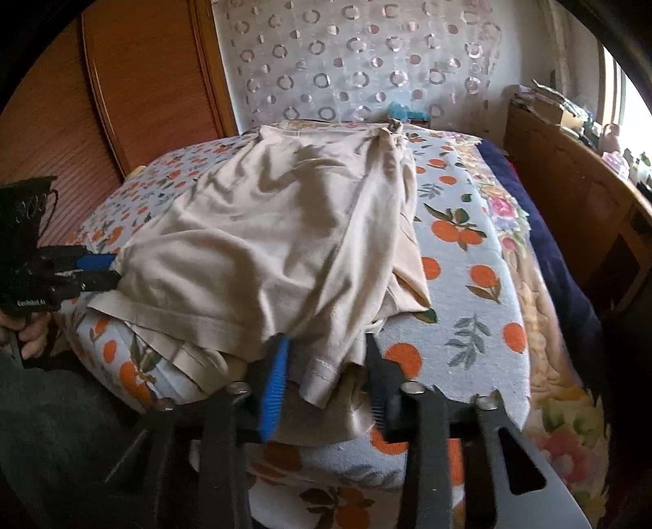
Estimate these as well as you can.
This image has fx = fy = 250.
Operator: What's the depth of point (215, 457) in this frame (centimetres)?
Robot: 4.7
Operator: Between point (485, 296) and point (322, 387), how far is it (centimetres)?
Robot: 11.9
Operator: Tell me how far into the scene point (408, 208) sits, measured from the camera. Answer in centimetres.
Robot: 19.4
